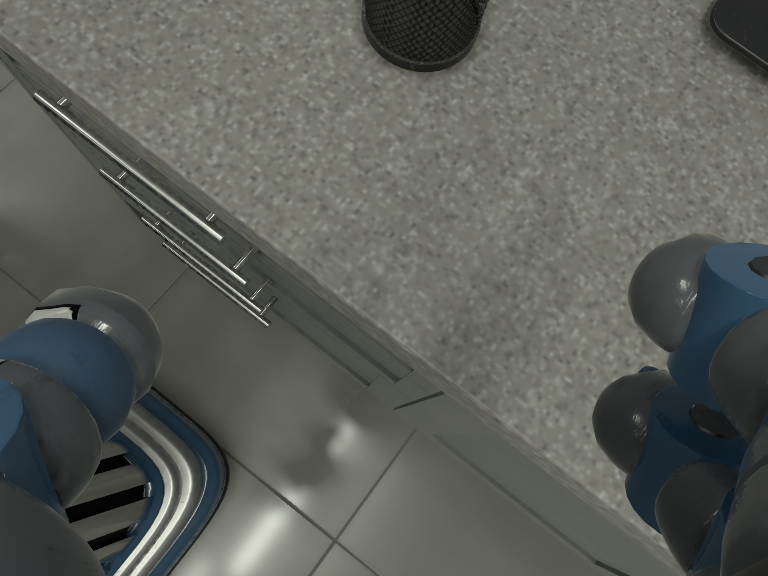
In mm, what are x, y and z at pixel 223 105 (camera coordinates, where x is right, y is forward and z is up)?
(-103, 371, 117)

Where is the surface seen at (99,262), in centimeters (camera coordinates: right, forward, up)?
(-61.3, 124.7, 5.5)

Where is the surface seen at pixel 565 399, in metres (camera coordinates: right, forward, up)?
(0.109, 0.347, -0.067)

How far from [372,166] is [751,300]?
306mm

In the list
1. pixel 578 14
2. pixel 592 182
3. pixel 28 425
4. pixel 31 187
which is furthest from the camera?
pixel 31 187

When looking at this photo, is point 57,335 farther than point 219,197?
No

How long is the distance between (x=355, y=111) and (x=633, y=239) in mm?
200

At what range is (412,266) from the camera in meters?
0.36

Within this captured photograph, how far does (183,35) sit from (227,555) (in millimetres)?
1036

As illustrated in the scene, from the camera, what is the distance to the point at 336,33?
39.2 cm

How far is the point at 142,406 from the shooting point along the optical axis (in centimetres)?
103.8

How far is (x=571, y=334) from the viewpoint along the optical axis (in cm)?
35.7

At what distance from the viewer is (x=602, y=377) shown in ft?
1.16

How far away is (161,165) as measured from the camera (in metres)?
0.37

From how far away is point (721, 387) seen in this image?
3.29 inches

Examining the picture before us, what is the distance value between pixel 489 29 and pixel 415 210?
14.8 centimetres

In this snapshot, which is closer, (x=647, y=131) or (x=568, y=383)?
(x=568, y=383)

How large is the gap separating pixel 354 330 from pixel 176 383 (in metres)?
0.70

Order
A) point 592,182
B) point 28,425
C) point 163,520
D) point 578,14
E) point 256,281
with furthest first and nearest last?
point 163,520
point 256,281
point 578,14
point 592,182
point 28,425

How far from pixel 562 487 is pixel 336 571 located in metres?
0.67

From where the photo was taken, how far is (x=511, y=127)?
38.8 centimetres

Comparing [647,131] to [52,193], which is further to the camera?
[52,193]

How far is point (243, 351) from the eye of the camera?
1232 mm
